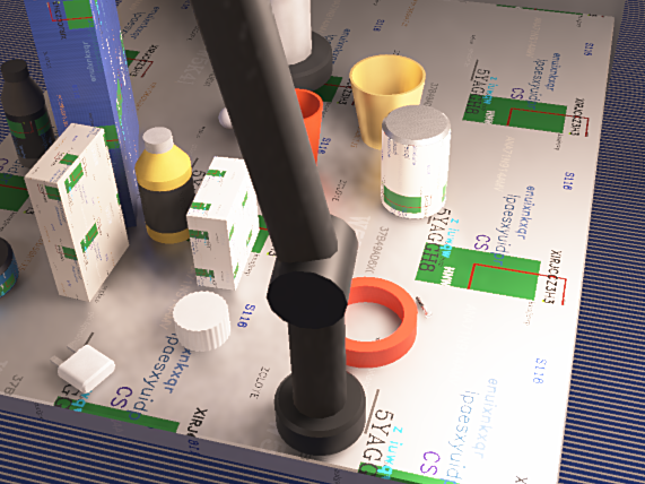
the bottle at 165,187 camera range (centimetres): 103.6
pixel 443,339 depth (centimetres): 97.3
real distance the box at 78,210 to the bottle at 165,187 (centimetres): 10.6
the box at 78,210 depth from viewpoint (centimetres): 96.6
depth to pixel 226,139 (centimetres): 123.1
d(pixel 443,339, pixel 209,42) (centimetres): 45.7
